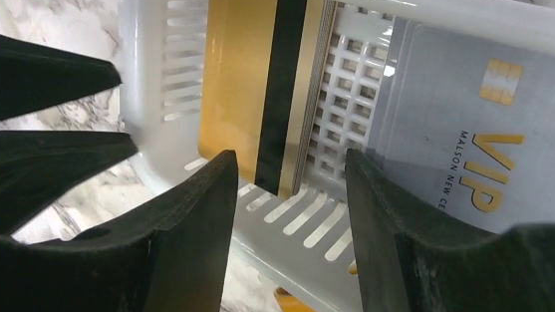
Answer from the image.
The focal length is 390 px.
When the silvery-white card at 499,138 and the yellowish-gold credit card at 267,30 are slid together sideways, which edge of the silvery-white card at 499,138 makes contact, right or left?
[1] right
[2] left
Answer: 2
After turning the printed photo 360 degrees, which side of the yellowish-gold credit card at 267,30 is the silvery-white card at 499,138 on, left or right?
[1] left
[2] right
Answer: 2
